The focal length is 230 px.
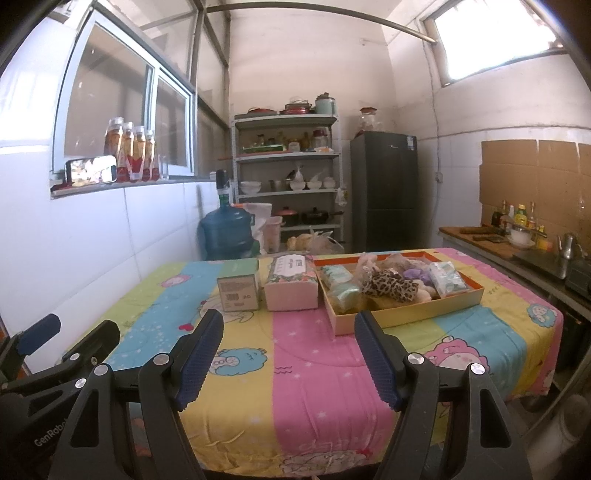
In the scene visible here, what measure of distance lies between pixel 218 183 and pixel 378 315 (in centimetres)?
102.8

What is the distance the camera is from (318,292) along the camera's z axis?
0.40m

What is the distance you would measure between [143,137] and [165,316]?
0.56m

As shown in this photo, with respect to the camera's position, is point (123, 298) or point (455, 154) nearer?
point (123, 298)

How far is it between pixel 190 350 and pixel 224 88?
2.76 meters

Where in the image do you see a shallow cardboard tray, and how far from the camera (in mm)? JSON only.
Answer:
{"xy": [458, 304], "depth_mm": 301}

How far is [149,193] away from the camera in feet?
2.01

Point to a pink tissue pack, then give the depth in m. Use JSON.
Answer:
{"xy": [292, 283], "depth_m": 0.354}

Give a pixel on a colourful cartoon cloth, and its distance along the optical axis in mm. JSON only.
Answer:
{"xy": [296, 369], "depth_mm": 246}

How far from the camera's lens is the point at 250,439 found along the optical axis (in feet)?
0.57

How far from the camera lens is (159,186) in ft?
2.23

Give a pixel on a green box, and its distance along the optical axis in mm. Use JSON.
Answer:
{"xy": [238, 290], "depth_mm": 365}

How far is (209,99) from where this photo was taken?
5.102ft

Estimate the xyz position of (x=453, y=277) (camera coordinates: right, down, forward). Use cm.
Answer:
(27.7, 4.2, 31.6)

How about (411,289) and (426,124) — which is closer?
(411,289)

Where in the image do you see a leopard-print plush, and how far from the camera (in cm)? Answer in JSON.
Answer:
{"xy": [393, 285], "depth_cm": 31.2}

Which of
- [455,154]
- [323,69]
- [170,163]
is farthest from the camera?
[323,69]

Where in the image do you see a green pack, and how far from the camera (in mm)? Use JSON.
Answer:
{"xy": [342, 286], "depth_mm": 356}

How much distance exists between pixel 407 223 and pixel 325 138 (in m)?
1.20

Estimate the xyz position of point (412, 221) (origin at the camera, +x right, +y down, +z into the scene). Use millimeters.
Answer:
(1173, -304, 1967)

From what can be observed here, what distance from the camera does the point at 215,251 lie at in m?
1.13

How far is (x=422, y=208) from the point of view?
206.9 centimetres

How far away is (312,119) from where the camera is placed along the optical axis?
75.98 inches
